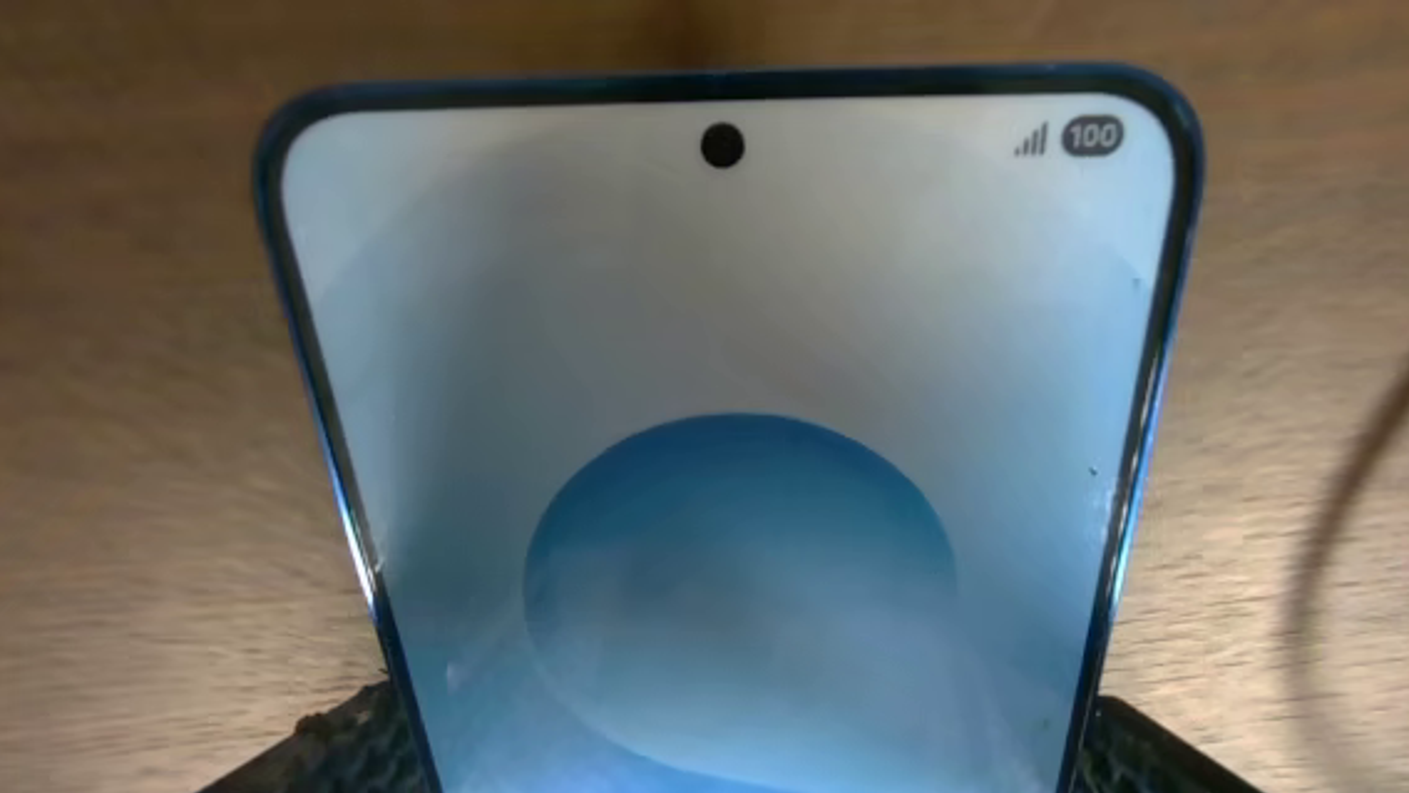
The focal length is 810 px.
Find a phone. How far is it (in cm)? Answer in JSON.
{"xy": [734, 321], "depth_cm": 6.7}
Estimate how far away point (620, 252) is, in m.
0.064
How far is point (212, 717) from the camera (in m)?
0.138
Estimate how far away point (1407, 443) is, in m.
0.132
